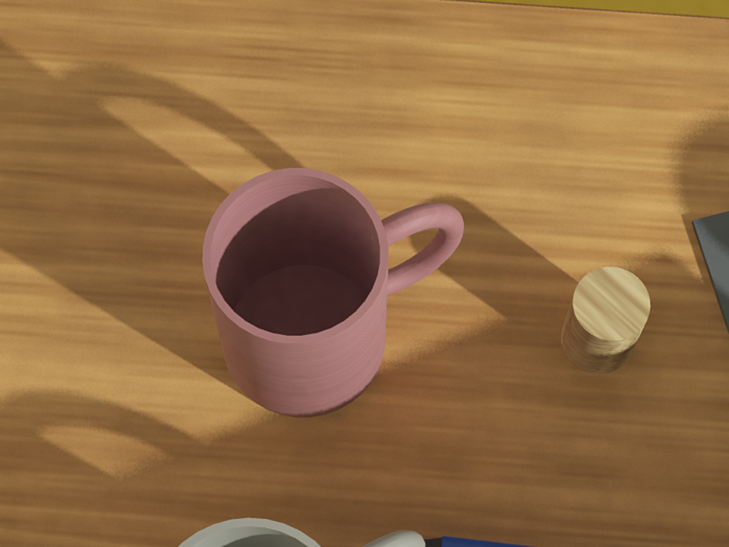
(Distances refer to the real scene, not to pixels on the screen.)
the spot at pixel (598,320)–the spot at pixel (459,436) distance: 0.080 m.
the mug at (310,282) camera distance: 0.819 m.
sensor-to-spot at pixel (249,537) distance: 0.700 m.
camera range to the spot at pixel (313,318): 0.814 m.
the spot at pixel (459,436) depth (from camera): 0.802 m.
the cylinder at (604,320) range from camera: 0.767 m.
